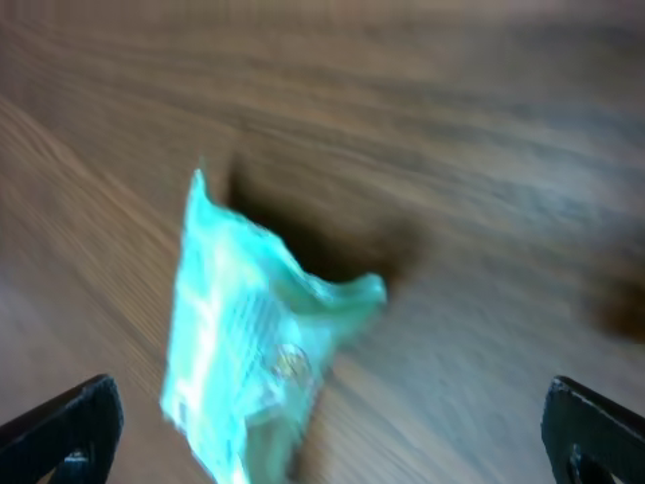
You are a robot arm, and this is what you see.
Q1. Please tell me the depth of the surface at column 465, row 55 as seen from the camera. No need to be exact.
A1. 11 cm

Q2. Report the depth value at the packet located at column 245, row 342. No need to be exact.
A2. 14 cm

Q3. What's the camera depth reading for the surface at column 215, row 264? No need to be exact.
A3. 14 cm

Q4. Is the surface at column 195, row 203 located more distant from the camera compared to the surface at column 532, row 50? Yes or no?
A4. yes

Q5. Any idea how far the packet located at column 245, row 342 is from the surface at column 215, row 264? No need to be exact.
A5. 3 cm

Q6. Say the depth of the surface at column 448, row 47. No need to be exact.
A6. 11 cm

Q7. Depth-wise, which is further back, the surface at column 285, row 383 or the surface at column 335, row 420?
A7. the surface at column 335, row 420

